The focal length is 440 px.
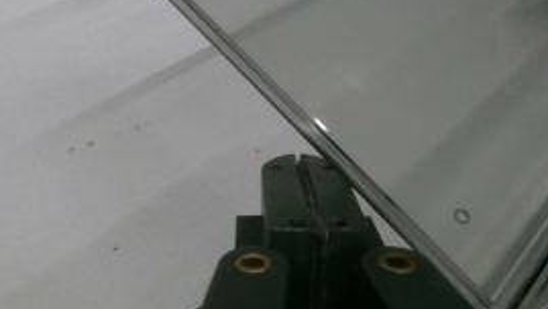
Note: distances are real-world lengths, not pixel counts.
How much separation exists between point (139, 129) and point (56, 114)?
0.084 ft

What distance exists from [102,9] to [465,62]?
0.145 m

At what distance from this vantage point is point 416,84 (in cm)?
17.2

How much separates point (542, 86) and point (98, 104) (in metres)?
0.172

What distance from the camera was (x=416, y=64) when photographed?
17.9 centimetres

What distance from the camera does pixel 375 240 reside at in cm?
7.8

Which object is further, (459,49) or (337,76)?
(459,49)

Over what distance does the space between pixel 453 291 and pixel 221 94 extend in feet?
0.344

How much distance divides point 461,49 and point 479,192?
0.071 m

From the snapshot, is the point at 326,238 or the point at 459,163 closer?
the point at 326,238

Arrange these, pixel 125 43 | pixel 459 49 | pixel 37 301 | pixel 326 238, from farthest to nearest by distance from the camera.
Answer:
pixel 459 49, pixel 125 43, pixel 37 301, pixel 326 238

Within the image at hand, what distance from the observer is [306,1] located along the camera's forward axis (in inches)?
7.43

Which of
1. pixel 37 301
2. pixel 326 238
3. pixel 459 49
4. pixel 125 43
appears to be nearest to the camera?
pixel 326 238

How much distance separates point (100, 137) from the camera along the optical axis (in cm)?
13.2

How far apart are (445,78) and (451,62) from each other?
0.011m

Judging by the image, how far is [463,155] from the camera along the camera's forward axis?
156 mm

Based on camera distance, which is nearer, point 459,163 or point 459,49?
point 459,163

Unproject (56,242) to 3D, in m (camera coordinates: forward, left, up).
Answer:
(0.111, 0.057, -0.023)

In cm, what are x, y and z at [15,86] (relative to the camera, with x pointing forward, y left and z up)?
(13.6, 8.2, 2.2)

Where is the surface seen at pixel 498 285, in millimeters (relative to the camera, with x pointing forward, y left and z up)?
(129, -64, -38)

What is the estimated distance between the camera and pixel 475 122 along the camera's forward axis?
0.545 feet

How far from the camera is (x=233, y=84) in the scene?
0.154 m

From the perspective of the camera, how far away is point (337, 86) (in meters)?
0.163
